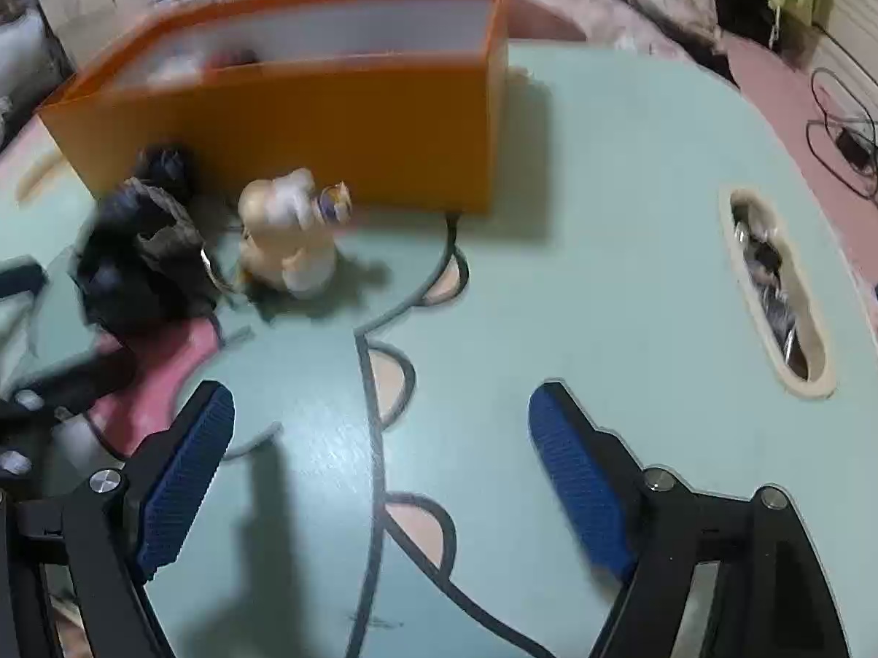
how far away is the figurine at (294, 234) from the camera in this shot
a. 276 mm
b. 134 mm
b.
will need to grip the figurine at (294, 234), how wide is it
a. 31 mm
b. 19 mm
a.
